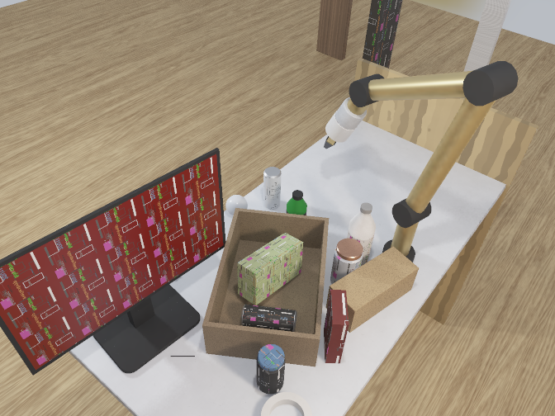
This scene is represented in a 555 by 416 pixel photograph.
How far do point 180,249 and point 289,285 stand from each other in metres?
0.326

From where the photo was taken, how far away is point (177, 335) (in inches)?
46.03

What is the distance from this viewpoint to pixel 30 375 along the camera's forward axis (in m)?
2.008

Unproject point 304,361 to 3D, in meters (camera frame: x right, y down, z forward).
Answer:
(0.063, 0.358, 1.118)

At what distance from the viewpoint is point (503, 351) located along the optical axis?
2.126 meters

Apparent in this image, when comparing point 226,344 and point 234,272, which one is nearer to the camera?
point 226,344

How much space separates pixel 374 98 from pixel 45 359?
94.8cm

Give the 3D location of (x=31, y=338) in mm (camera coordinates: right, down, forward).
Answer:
(-470, 251, 940)

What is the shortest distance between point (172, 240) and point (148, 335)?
25.7 cm

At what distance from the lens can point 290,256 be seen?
1236mm

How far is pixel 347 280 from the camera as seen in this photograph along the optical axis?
1.196m

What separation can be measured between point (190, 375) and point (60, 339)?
290 millimetres

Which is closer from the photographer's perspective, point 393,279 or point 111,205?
point 111,205

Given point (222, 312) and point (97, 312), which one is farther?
point (222, 312)

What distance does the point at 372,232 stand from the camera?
123.8 centimetres

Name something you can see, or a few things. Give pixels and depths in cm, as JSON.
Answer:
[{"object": "monitor", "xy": [111, 272], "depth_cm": 100.4}, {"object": "jar", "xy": [346, 258], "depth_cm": 119.8}, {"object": "box", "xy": [376, 286], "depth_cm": 118.5}, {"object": "can", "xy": [272, 187], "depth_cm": 144.4}]

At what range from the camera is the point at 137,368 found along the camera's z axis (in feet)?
3.635

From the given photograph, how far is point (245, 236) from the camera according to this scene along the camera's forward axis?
139.6cm
